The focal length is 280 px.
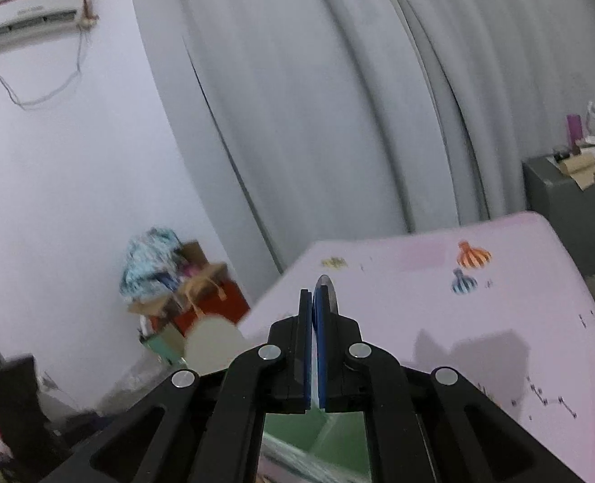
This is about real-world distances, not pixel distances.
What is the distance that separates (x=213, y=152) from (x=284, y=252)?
2.152 feet

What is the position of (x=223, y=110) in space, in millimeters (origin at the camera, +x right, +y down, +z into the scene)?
(-382, -659, 1267)

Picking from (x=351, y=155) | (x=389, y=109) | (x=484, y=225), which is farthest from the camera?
(x=351, y=155)

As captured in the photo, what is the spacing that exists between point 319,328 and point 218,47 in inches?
54.84

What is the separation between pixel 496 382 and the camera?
0.204 meters

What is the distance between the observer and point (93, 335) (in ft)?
4.015

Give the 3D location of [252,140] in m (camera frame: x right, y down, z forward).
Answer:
(-0.205, -0.456, 1.193)

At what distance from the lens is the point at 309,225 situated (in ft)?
4.063

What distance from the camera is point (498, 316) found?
0.903ft

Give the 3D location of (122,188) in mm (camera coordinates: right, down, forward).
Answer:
(-1099, -319, 1468)

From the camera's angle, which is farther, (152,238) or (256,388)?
(152,238)

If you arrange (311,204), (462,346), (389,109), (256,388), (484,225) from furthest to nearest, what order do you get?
(311,204) → (389,109) → (484,225) → (462,346) → (256,388)

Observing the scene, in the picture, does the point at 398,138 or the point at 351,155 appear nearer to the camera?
the point at 398,138

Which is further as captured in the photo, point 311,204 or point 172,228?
point 172,228

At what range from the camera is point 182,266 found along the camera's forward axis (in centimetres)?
141.7

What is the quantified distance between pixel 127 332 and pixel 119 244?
1.737ft

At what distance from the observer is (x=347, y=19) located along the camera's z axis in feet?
2.477

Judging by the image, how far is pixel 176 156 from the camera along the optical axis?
1.180 metres

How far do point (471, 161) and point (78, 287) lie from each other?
6.550 feet

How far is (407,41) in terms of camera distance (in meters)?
0.694

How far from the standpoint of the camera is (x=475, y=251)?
1.359 ft

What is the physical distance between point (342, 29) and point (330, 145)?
18.86 inches

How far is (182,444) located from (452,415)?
0.066m
